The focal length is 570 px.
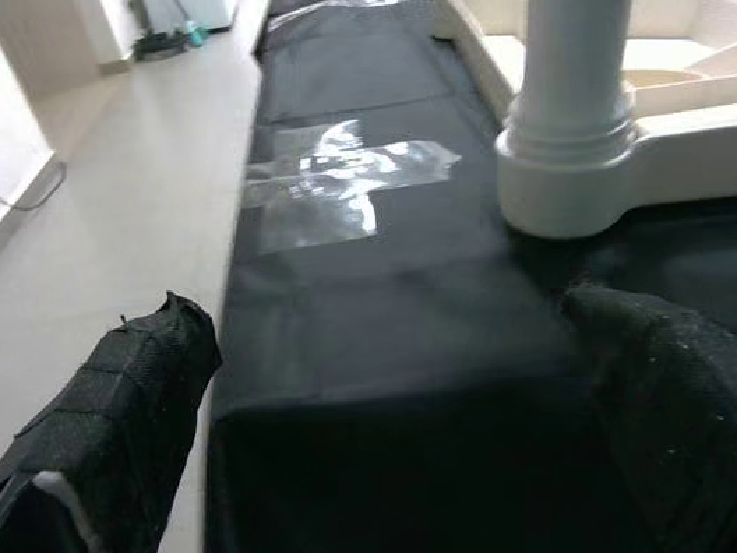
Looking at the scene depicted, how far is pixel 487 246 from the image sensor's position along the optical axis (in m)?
0.26

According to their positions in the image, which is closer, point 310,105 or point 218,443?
point 218,443

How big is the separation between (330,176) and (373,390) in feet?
0.57

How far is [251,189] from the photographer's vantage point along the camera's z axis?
33.9 centimetres

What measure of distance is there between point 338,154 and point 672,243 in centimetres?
20.1

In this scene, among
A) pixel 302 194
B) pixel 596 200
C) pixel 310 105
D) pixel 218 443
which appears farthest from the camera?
pixel 310 105

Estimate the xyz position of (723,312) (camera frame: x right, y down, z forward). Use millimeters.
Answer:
(128, 13, 209)

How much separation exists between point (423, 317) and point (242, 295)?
8.3 cm

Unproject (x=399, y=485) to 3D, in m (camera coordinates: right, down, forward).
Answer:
(0.011, 0.075, 0.207)

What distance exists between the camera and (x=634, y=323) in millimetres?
85

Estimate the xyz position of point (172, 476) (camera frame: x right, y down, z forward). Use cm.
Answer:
(-2.8, 2.9, 8.2)

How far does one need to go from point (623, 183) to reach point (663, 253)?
33 millimetres

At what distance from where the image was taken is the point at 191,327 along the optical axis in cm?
9.1

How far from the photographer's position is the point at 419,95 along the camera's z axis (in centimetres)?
42.9

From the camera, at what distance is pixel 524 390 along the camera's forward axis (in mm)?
197

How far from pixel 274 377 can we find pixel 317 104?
0.29 metres

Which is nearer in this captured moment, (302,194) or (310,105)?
(302,194)

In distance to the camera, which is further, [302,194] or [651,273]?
[302,194]

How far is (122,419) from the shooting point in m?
0.07

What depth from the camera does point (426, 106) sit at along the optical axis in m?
0.41

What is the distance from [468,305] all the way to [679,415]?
15.6 centimetres

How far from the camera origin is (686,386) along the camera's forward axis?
0.238 ft

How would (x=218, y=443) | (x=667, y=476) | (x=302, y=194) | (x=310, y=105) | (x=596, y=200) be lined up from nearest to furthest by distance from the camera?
(x=667, y=476), (x=218, y=443), (x=596, y=200), (x=302, y=194), (x=310, y=105)
